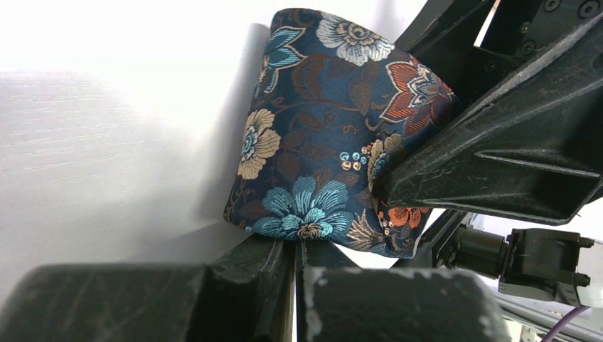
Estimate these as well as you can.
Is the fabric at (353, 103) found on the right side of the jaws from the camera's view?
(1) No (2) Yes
2
